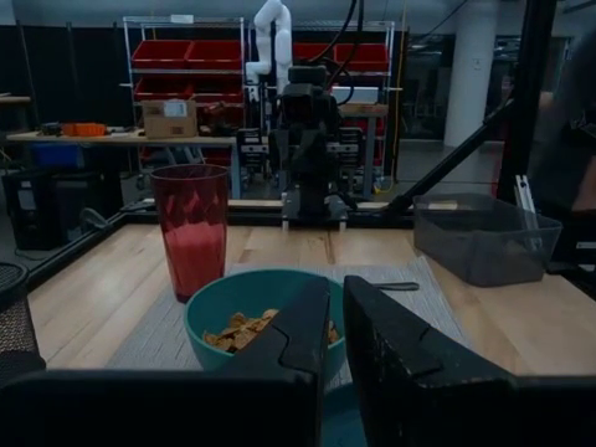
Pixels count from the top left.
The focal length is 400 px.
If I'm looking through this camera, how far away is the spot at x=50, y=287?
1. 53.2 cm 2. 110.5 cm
1. 53.2 cm
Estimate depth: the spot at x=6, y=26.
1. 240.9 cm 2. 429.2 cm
2. 429.2 cm
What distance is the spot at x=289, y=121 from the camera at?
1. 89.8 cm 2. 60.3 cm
2. 60.3 cm
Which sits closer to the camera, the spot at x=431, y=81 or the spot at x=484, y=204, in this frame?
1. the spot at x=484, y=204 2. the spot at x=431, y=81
1. the spot at x=484, y=204
